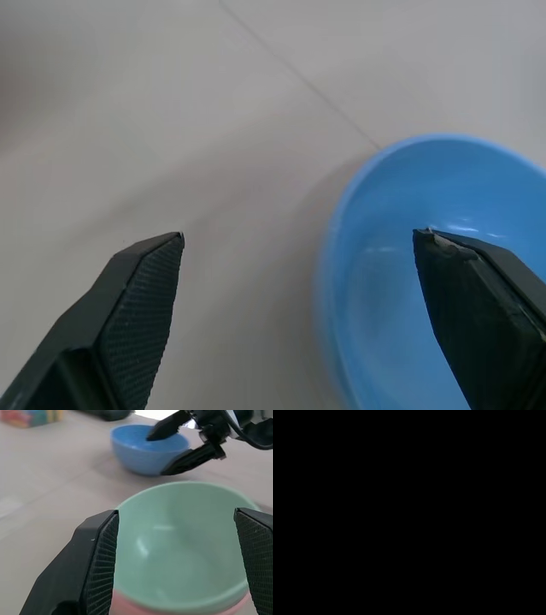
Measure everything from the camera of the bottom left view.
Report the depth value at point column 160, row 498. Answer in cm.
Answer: 25.9cm
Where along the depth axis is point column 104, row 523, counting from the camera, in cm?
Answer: 8.6cm
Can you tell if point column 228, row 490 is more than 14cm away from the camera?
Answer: yep
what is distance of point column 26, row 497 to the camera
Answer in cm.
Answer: 36.5cm
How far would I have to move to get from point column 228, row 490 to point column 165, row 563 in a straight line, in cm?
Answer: 8.7cm
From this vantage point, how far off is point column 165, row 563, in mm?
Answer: 256mm
